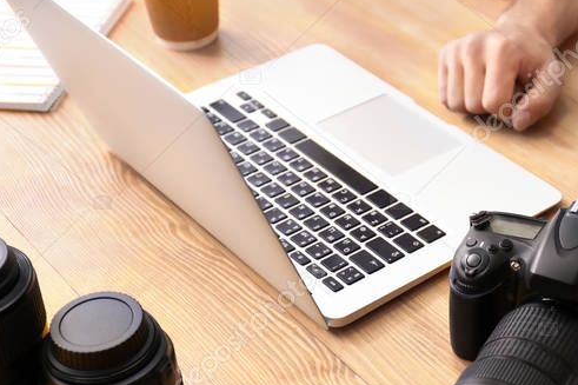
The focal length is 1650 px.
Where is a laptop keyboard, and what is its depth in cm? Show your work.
Location: (316, 198)
Edges: (207, 106), (393, 263)
Apparent size = √((393 − 207)² + (263 − 106)²) = 243 px
Real size ≈ 16.5 cm
Depth = focal length × real size / apparent size = 1650 × 16.5 / 243 = 112.0 cm
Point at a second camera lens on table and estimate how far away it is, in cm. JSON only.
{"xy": [110, 380], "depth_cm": 91.3}
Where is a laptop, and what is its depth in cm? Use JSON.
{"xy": [290, 158], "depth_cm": 116.3}
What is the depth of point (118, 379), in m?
0.91
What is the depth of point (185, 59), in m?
1.29
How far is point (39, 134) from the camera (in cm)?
120.1
